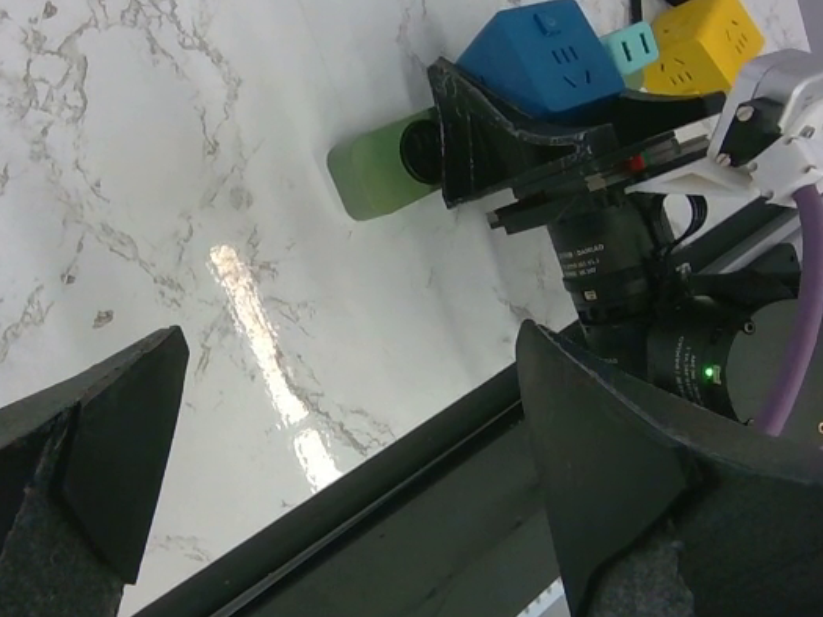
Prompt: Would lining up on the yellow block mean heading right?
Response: yes

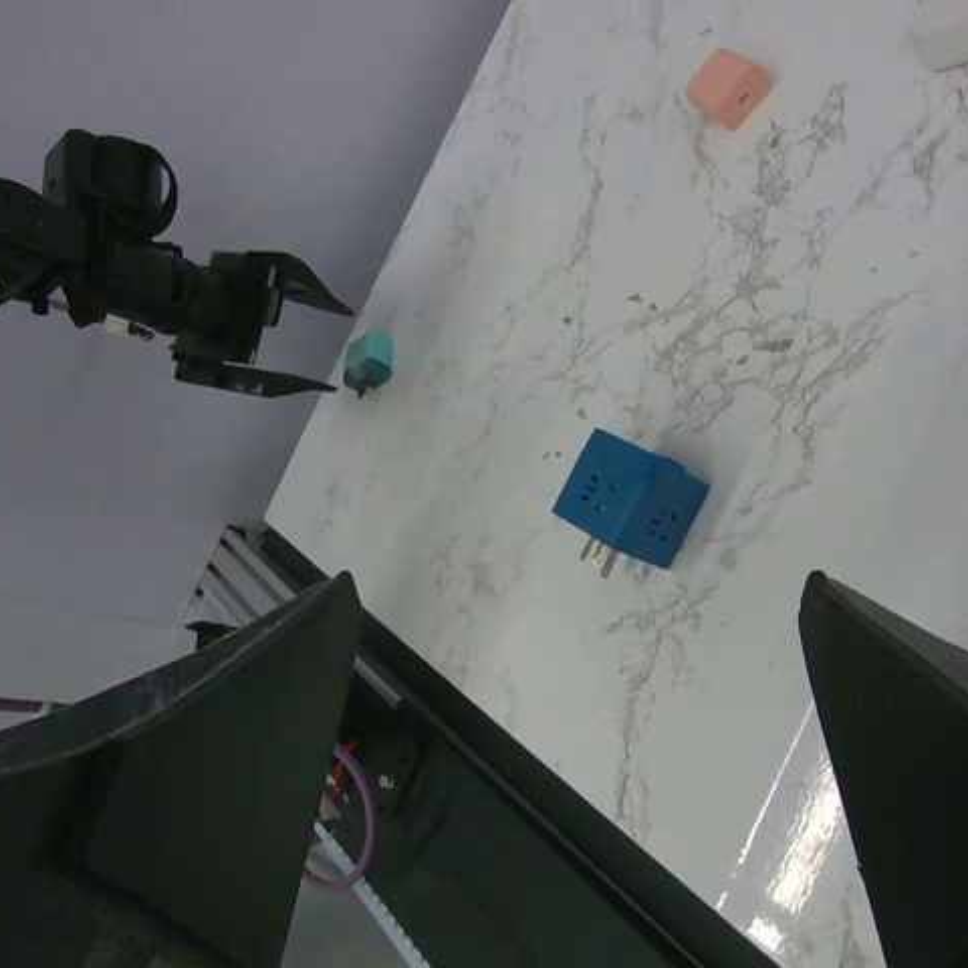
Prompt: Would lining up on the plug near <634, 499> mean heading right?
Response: yes

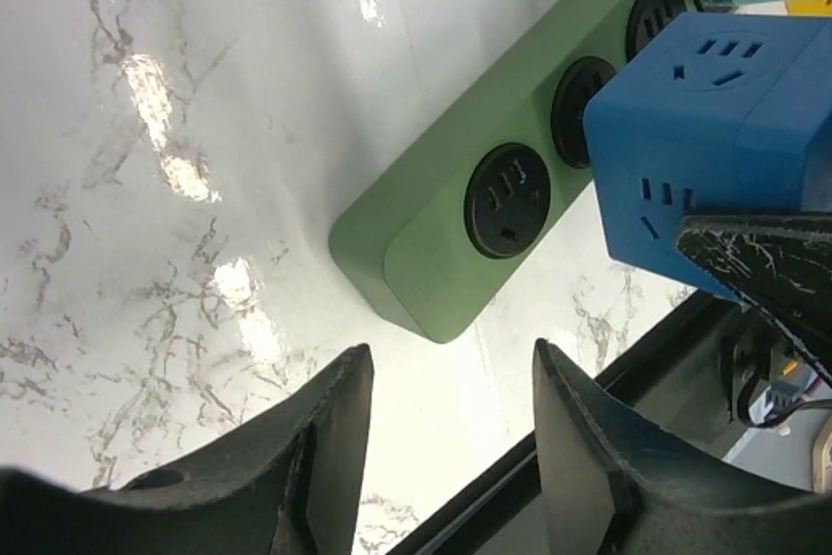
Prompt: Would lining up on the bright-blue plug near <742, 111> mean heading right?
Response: yes

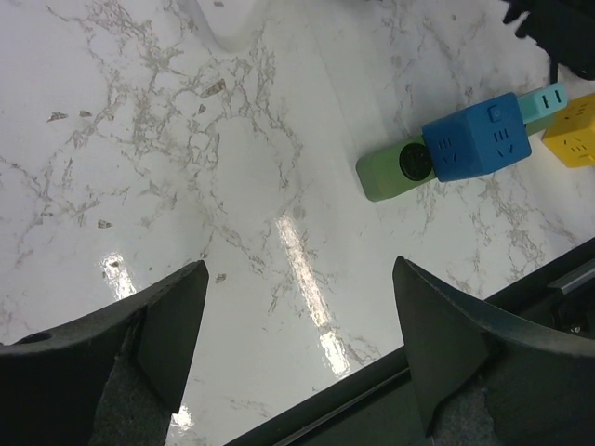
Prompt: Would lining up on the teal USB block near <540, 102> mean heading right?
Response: yes

